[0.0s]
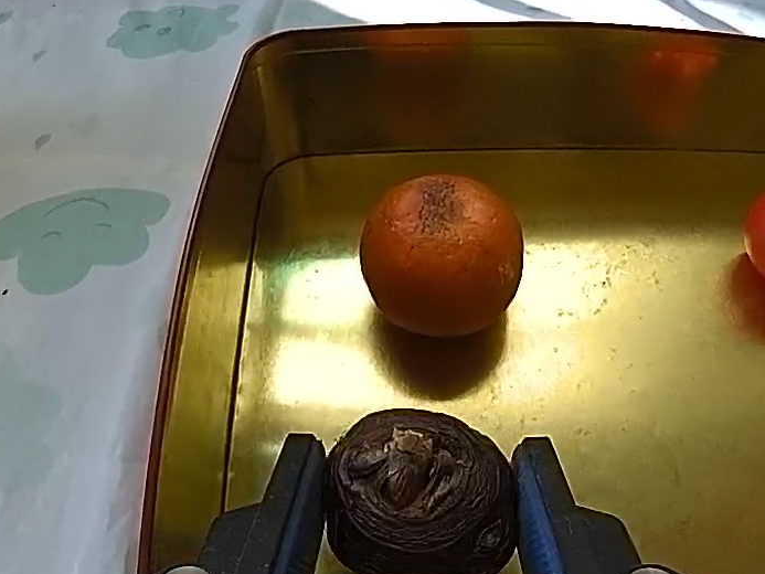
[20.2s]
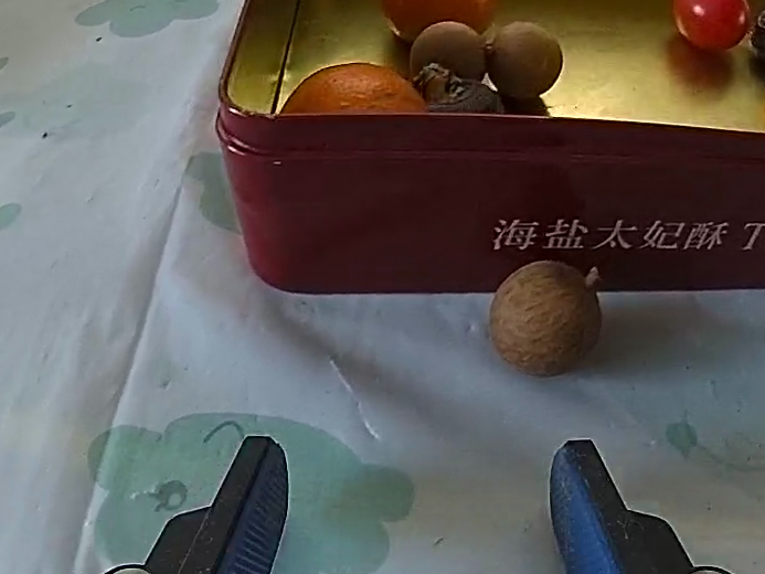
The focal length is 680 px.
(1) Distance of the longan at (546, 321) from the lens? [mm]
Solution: 136
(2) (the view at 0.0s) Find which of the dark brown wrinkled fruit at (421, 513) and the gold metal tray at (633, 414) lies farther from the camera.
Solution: gold metal tray
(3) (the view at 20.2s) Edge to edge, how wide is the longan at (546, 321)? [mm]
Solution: 24
